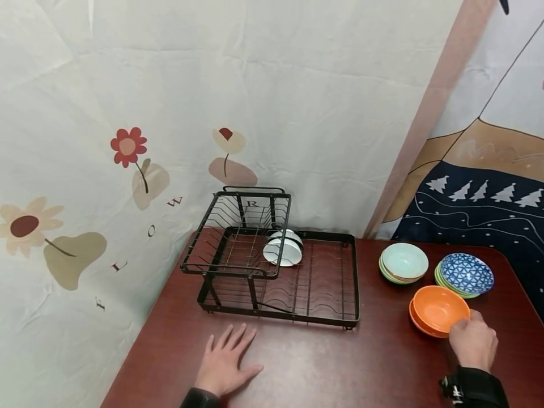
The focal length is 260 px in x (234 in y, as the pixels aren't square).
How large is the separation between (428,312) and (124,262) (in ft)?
2.401

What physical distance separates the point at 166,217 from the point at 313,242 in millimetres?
462

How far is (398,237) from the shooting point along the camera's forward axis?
0.814 meters

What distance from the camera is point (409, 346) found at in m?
0.602

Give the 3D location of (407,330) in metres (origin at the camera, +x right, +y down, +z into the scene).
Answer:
(0.332, 0.344, 0.631)

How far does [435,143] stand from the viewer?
559 millimetres

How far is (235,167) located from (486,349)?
27.03 inches

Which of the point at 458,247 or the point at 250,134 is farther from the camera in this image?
the point at 458,247

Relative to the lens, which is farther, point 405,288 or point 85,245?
point 405,288

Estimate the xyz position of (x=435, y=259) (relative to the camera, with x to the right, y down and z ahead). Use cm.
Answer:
(48.3, 18.1, 75.5)

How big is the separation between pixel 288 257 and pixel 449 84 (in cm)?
58.6

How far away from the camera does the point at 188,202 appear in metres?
0.850

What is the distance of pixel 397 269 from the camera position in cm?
66.4

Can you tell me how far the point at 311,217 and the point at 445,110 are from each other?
1.488 feet

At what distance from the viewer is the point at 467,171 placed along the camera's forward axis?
0.592 m

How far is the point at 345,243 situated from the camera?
826mm

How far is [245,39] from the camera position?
0.468 metres

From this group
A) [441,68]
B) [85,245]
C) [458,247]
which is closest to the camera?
[441,68]

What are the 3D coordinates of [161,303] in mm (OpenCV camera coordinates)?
(-299, 300, 736)

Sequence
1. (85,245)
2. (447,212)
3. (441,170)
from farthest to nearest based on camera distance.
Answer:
1. (447,212)
2. (441,170)
3. (85,245)

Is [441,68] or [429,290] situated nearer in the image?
[441,68]

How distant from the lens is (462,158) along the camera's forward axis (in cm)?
55.6

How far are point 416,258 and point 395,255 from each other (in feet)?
0.164
